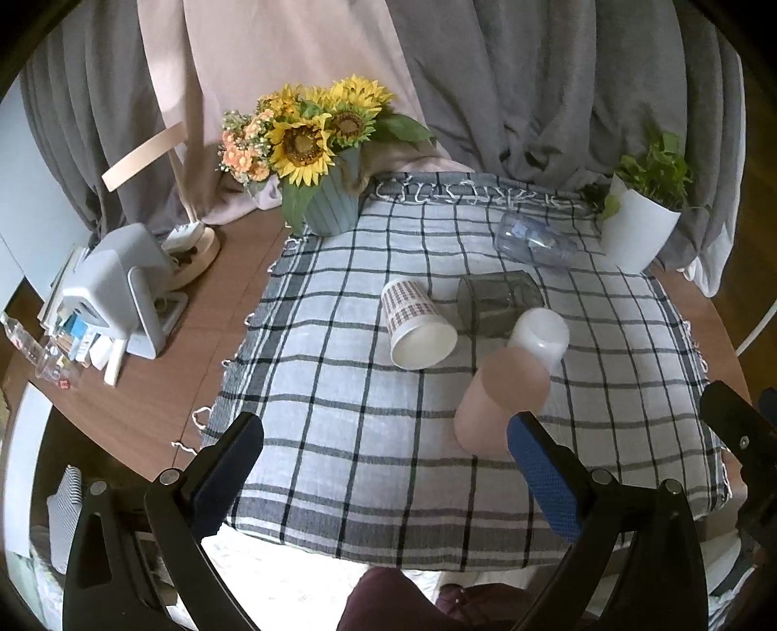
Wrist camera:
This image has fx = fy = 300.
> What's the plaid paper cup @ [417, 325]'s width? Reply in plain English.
roughly 61 mm
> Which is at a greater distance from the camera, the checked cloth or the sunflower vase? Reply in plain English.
That's the sunflower vase.
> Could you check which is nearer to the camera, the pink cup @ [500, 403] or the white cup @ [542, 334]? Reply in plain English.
The pink cup, I think.
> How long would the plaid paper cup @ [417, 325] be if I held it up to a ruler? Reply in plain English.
It's about 103 mm long.
